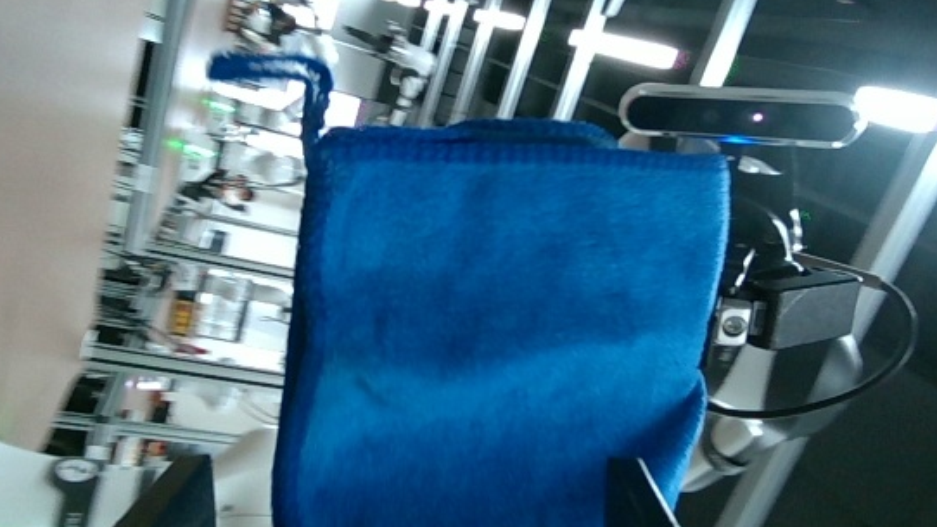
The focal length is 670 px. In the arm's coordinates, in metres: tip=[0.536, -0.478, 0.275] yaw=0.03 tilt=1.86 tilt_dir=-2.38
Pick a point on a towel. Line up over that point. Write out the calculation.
Towel: at (507, 279)
Spot straight below the gripper: (273, 485)
Offset right in the picture ~ 0.044 m
Offset up in the picture ~ -0.039 m, ignoring height (the point only appears above the landing spot because of the viewpoint)
Picture right, in the arm's axes = (cos(yaw), sin(yaw)) = (cos(0.03), sin(0.03)) = (1.000, 0.030)
Picture up, in the arm's axes = (-sin(yaw), cos(yaw)) = (-0.030, 1.000)
Move = offset right * picture right + offset up * picture up = 0.044 * (1.000, 0.030) + (-0.039) * (-0.030, 1.000) = (0.045, -0.038) m
Target = tip + move = (0.536, -0.478) + (0.045, -0.038) = (0.581, -0.516) m
Length of the move = sqrt(0.045**2 + (-0.038)**2) = 0.059 m
Lined up to begin with (within 0.02 m)? 0.059 >= 0.02, so no
